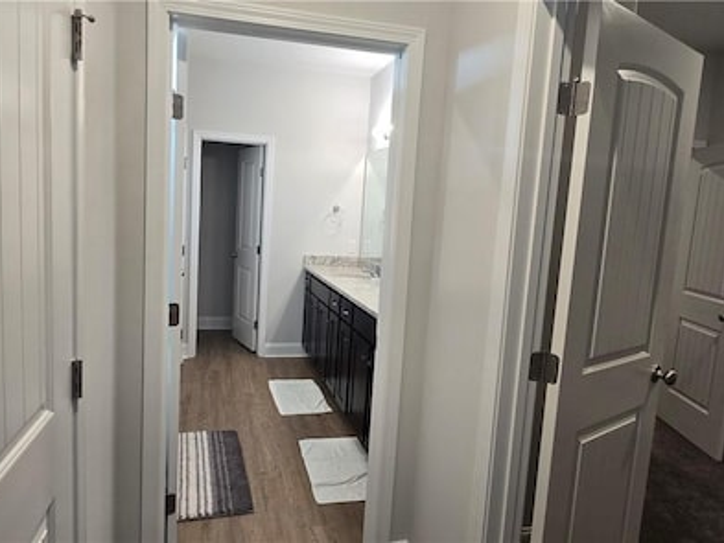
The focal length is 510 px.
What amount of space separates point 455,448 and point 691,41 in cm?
326

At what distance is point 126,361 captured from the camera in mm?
1629

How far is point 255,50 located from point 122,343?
3151 mm

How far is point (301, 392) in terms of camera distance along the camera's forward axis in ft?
12.5

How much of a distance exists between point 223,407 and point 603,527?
2479mm

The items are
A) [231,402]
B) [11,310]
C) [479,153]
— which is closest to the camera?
[11,310]

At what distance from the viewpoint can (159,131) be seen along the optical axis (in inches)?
61.5

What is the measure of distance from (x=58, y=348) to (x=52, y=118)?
459 mm

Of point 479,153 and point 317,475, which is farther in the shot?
point 317,475

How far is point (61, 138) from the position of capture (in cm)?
99

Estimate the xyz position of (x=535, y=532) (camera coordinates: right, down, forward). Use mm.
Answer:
(488, 745, 1480)

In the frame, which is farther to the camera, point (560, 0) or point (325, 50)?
point (325, 50)

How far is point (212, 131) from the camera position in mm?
4405

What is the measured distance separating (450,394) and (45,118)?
1398 millimetres

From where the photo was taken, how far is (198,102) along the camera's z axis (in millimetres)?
4346

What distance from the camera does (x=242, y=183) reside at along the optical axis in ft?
16.8

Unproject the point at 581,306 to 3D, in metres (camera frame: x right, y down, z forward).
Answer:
(0.58, 0.09, 1.39)

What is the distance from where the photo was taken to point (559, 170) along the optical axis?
1400 millimetres

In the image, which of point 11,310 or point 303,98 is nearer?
point 11,310

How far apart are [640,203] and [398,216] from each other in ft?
2.43

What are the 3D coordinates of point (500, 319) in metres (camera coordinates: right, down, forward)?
(0.38, 0.13, 1.44)

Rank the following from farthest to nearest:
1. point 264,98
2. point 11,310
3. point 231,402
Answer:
point 264,98 → point 231,402 → point 11,310

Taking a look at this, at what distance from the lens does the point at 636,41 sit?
1.40 meters
